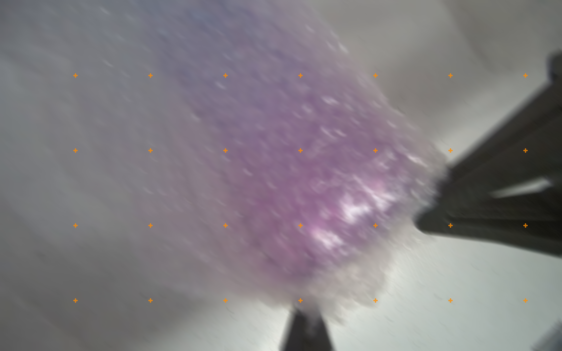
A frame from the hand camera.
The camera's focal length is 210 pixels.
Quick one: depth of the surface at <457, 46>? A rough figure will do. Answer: 231 millimetres
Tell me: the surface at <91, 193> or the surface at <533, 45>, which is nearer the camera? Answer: the surface at <91, 193>
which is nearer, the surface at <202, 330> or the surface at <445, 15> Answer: the surface at <202, 330>
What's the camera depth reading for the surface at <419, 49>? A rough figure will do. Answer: 223 millimetres
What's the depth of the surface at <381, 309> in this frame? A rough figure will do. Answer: 174 millimetres
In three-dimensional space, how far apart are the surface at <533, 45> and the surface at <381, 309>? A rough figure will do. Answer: 345 millimetres
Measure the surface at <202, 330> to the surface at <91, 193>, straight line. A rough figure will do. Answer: 122 millimetres
